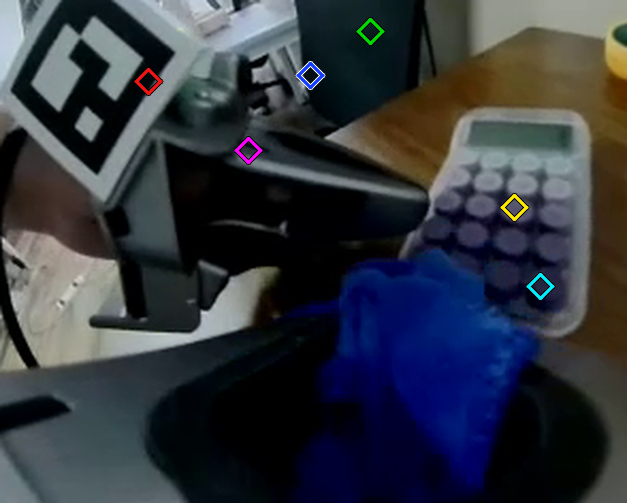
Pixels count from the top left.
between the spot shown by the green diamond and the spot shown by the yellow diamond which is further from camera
the spot shown by the green diamond

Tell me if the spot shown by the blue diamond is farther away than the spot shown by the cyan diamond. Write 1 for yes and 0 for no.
1

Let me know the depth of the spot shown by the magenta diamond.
around 12.5 cm

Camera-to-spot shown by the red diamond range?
around 8.5 cm

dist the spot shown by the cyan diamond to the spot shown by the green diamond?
around 51.7 cm

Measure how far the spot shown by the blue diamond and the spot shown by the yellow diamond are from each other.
around 75.2 cm

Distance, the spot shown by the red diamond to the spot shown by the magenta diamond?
around 4.8 cm

